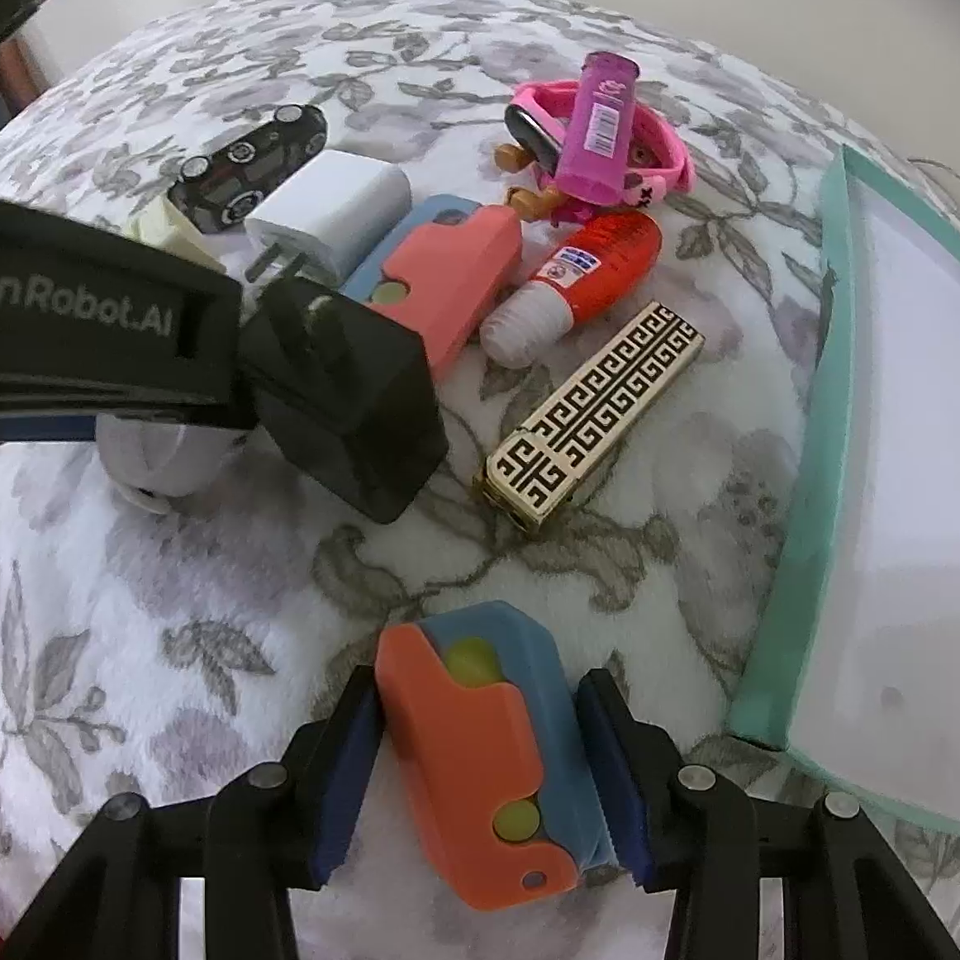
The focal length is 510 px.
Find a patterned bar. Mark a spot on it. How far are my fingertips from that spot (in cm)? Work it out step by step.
Where the fingertips would meet: at (480, 687), depth ≈ 12.9 cm
Patterned bar: at (538, 467), depth ≈ 12.1 cm
Forward = object depth - fingertip depth = 12.1 - 12.9 = -0.8 cm
Right of the fingertips ≈ 1.4 cm
Down from the fingertips ≈ -5.6 cm
Total distance = √(forward² + right² + down²) = √((-0.8)² + 1.4² + (-5.6)²) = 5.8 cm
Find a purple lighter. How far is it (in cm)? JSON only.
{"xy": [592, 164], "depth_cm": 10.9}
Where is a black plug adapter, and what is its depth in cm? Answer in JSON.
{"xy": [340, 377], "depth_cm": 8.7}
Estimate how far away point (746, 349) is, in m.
0.148
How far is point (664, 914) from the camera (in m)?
0.108
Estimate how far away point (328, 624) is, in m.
0.127
